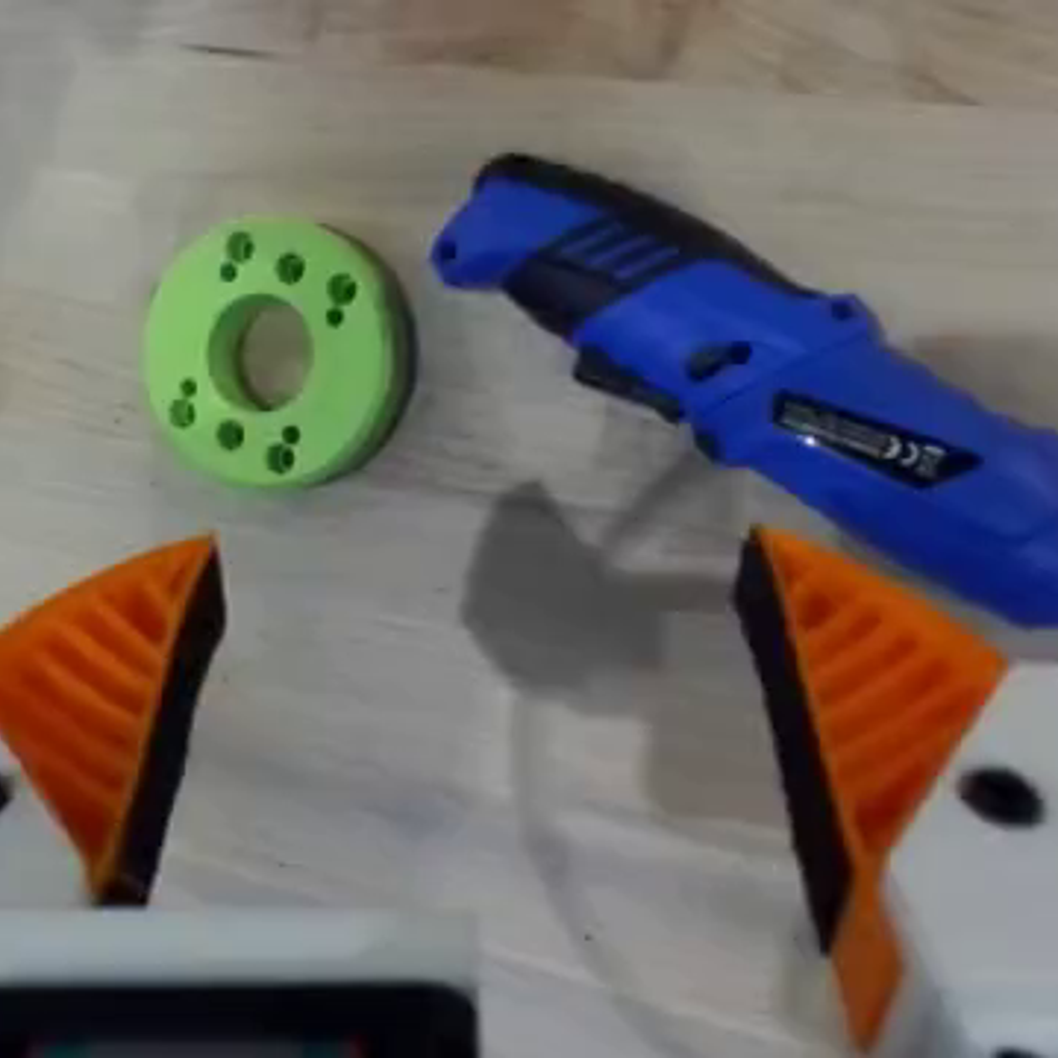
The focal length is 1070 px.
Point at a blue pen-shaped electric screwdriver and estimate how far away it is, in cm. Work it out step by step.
Position in the image: (747, 354)
Endpoints: (792, 492), (881, 333)
Span in the image = sqrt((881 - 792)**2 + (492 - 333)**2) = 182 px
Physical span ~ 4.7 cm
Distance from the camera = focal length * physical span / span in the image = 1070 * 4.7 / 182 = 27.6 cm
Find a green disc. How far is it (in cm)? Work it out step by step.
Position in the image: (263, 263)
Endpoints: (277, 218), (277, 486)
Span in the image = 486 - 218 = 268 px
Physical span ~ 8.5 cm
Distance from the camera = focal length * physical span / span in the image = 1070 * 8.5 / 268 = 33.9 cm
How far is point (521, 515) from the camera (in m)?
0.345
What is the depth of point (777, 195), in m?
0.317
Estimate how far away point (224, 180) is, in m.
0.368
